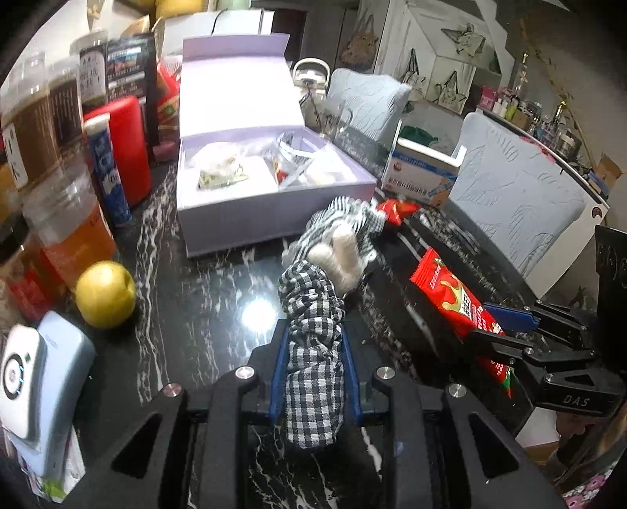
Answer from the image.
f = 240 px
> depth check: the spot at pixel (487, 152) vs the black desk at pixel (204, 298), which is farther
The spot at pixel (487, 152).
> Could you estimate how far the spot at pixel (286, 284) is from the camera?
11.7 centimeters.
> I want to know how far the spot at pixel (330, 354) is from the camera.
9.9 centimeters.
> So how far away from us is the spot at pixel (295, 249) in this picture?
20.0 centimeters.
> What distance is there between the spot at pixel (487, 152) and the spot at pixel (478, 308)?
62.5 centimeters.
